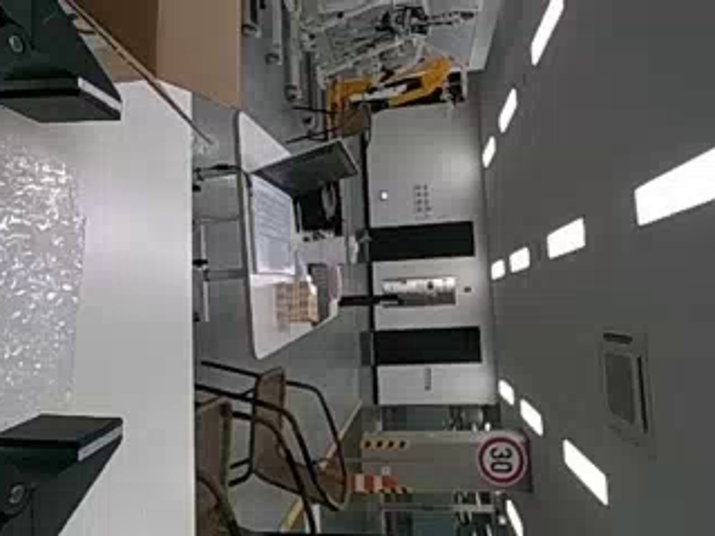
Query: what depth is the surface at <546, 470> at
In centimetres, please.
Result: 657 cm
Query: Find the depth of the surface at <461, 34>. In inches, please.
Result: 272 in
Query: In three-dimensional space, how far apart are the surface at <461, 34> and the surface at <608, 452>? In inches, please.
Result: 222 in
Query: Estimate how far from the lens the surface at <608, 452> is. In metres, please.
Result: 4.37 m
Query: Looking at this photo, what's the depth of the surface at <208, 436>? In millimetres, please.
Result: 1493 mm
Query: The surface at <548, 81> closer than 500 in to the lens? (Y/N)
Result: Y
